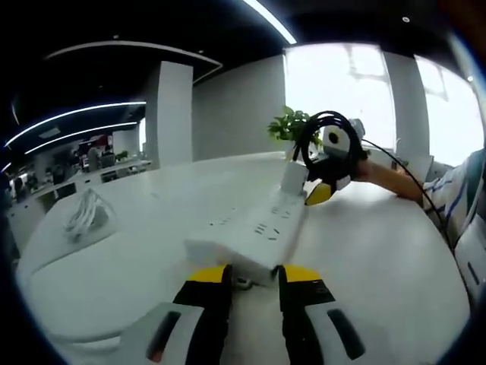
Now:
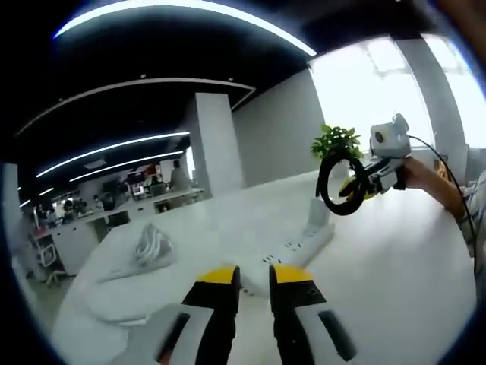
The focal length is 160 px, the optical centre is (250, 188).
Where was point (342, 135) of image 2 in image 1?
[304, 120]
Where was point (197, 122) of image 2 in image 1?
[156, 92]
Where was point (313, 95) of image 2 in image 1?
[280, 80]
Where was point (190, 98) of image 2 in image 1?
[155, 66]
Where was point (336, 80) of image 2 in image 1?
[307, 71]
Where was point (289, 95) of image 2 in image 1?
[256, 77]
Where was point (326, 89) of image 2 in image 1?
[295, 77]
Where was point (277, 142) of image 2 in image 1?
[233, 121]
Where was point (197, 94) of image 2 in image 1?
[162, 63]
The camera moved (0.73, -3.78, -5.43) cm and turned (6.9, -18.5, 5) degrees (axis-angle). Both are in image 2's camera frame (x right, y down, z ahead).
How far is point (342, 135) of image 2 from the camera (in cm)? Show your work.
In image 1: (304, 120)
Lens distortion: too large to triangulate
Depth by eye: about 88.2 cm
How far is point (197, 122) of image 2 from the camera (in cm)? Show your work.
In image 1: (156, 92)
Lens distortion: too large to triangulate
Depth by eye: about 280.7 cm
